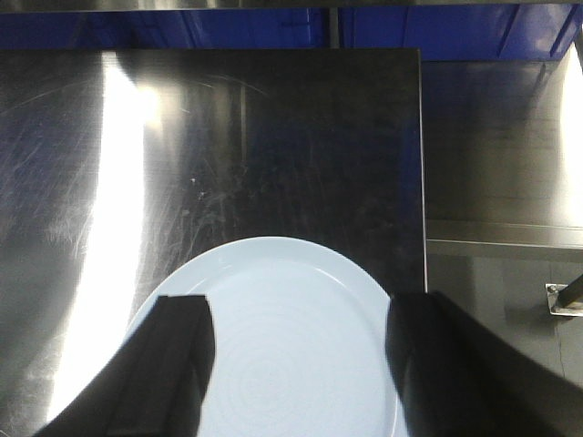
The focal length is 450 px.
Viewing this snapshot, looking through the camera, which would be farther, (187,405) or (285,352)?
(285,352)

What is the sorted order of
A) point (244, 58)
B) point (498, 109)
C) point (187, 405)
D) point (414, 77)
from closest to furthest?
point (187, 405), point (414, 77), point (244, 58), point (498, 109)

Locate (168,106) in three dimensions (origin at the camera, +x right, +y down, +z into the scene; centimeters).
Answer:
(-10.8, -8.8, 40.9)

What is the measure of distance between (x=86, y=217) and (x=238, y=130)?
5.47 inches

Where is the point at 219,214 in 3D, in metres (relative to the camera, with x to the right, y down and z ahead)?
(-0.053, 0.007, 0.346)

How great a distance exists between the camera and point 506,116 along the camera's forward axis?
884mm

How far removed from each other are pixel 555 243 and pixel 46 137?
72.5cm

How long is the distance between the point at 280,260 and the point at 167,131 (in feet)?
0.540

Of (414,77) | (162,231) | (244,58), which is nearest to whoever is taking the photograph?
(162,231)

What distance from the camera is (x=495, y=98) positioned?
90.2cm

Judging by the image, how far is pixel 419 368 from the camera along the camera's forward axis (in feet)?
0.287

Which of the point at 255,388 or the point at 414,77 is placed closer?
the point at 255,388

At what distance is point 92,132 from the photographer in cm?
40.1

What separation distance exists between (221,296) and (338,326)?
0.080 meters

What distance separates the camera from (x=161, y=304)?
0.347 feet

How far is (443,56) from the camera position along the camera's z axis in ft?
2.969

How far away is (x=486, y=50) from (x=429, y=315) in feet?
3.027

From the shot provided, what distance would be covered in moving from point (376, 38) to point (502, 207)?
1.254ft

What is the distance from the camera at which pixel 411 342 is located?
0.094 meters

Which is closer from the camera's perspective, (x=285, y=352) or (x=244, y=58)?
(x=285, y=352)

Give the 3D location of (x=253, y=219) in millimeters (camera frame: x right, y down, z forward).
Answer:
(-27, 11, 341)

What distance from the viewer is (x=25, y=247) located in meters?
0.346

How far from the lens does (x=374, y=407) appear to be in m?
0.262
